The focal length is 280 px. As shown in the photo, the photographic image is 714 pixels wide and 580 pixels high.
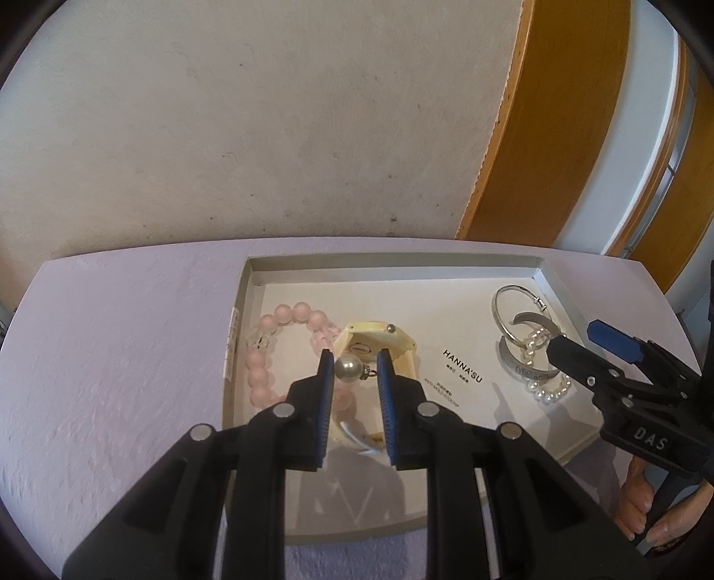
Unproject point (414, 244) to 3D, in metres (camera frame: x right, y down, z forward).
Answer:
(0.061, -0.052, 0.287)

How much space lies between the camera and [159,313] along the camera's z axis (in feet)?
0.61

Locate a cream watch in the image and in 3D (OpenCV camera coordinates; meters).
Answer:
(379,341), at (0.014, 0.029, 0.160)

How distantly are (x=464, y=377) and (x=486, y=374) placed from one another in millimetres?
20

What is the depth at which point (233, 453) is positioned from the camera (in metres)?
0.06

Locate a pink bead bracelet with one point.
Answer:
(260, 353)

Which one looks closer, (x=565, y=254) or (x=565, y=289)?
(x=565, y=289)

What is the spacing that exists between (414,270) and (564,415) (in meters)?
0.18

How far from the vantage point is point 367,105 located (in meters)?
0.19

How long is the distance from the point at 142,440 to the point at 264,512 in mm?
156

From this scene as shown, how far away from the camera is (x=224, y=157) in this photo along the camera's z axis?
0.21 m

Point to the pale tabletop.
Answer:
(111, 348)

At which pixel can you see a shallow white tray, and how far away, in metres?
(542, 279), 0.251 metres

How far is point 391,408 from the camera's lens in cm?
7.9

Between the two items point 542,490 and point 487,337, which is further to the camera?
point 487,337

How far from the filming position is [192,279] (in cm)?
21.4

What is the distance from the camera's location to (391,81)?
0.581ft

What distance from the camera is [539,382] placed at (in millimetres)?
173

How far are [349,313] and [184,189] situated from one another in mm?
206

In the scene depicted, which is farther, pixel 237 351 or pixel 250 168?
pixel 250 168

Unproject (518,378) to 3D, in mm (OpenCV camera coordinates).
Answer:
(127, 67, 182)

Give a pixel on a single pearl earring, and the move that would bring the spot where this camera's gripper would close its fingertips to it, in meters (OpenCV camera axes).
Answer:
(350, 368), offset (-0.003, 0.002, -0.001)
